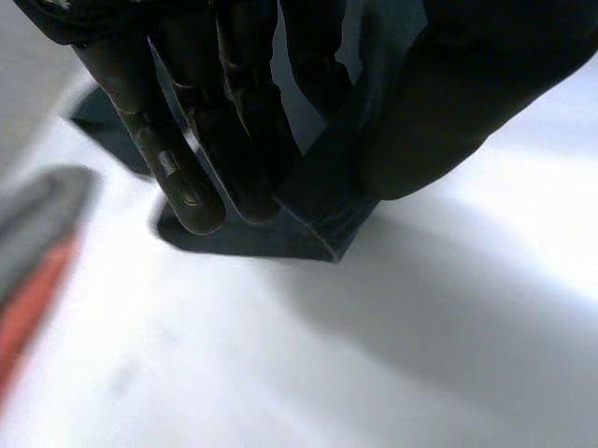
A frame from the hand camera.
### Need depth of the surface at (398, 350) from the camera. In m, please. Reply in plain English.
Looks like 0.193 m.

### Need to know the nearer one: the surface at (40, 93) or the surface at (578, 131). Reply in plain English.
Closer: the surface at (578, 131)

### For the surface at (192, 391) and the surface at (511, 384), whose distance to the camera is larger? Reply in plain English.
Farther: the surface at (192, 391)

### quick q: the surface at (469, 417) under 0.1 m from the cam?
No.

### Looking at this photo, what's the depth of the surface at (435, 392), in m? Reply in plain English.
Looks like 0.178 m.

